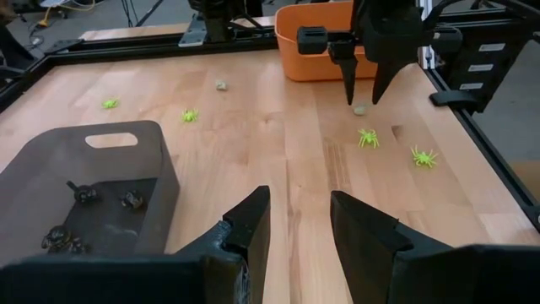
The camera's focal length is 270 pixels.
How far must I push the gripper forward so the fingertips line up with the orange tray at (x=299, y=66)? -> 36.0 centimeters
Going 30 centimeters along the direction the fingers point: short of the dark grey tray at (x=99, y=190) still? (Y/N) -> N
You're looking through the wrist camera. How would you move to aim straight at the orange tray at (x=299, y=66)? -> right by 3.1 centimeters, up by 3.9 centimeters
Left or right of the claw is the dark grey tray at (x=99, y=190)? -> left
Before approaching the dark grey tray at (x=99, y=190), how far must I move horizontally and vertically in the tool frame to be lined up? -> left by 21.5 centimeters, down by 9.5 centimeters
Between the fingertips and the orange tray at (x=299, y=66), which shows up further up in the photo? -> the orange tray at (x=299, y=66)
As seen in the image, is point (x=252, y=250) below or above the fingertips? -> below
